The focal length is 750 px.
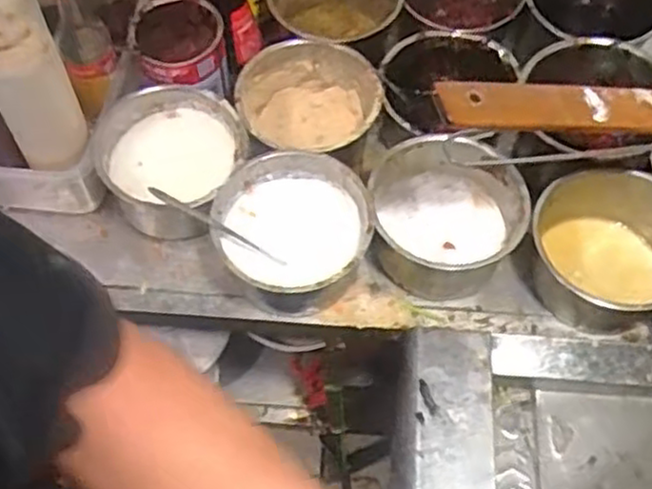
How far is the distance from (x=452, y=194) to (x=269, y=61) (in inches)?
10.17

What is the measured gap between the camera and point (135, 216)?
2.643 feet

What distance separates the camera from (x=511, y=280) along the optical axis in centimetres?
79.7

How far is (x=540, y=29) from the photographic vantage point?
2.935 feet

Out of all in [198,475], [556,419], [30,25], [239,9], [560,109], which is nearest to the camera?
[198,475]

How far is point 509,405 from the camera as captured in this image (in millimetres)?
766

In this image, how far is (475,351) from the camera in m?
0.74

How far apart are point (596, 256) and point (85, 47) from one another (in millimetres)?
584

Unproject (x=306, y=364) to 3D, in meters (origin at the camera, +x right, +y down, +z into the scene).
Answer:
(-0.029, 0.181, 1.135)

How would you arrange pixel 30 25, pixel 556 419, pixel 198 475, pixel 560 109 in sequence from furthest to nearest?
pixel 556 419
pixel 30 25
pixel 560 109
pixel 198 475

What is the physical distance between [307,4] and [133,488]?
28.95 inches

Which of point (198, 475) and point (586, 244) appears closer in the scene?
point (198, 475)

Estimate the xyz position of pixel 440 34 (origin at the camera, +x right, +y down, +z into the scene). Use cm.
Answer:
(13.0, -24.0, 86.3)

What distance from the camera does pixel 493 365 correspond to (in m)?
0.75

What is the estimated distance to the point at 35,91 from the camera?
2.218 feet

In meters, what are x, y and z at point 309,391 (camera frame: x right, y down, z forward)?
(-0.025, 0.222, 1.140)

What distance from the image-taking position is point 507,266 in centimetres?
80.3

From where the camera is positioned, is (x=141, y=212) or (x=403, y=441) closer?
(x=403, y=441)

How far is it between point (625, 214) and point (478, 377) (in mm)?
229

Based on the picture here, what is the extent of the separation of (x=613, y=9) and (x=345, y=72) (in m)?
0.33

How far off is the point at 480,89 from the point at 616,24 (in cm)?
45.2

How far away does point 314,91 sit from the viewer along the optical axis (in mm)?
910

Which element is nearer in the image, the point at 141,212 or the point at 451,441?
the point at 451,441
